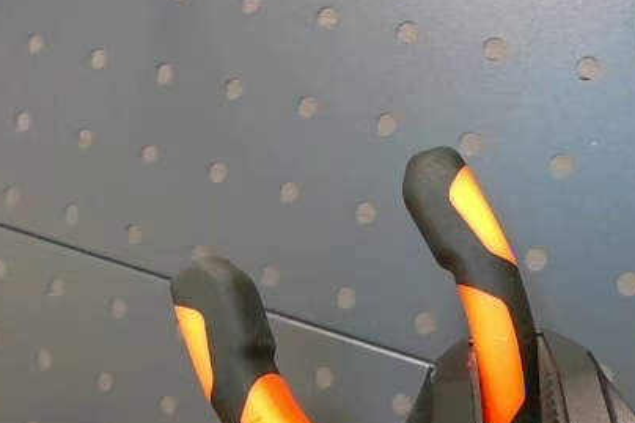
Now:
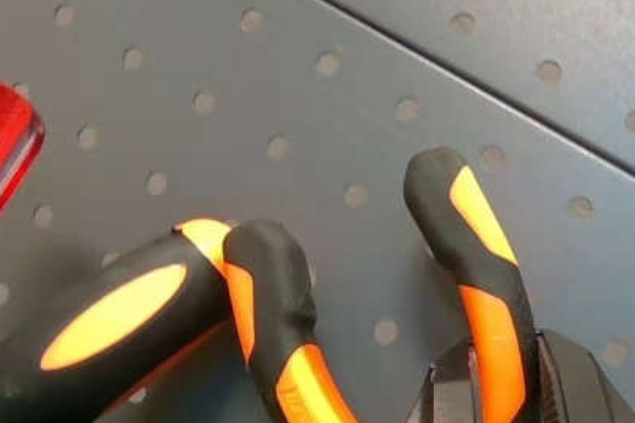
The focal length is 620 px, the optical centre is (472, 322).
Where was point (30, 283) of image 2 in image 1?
out of view
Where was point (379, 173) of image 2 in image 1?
[175, 361]
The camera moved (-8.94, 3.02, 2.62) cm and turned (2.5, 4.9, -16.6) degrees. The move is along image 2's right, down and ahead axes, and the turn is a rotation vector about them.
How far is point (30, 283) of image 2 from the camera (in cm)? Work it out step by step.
Match in image 1: out of view, so can't triangulate
Depth ≈ 17.7 cm
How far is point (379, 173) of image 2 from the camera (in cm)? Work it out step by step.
Match in image 1: (175, 361)
Lens distortion: small
Without the rotation = (175, 361) rotated by (-2.5, -4.9, 16.6) degrees = (105, 292)
Shift in x = 105 - 379 = -274 px
Pixels from centre = 105 - 472 = -367 px
Depth = (focal length × move right - pixels from centre × move ahead) / shift = (620 × (-8.94) - (-367) × 2.62) / (-274) = (-5542.8 - (-961.54)) / (-274) = -4581.26 / (-274) = 16.7 cm
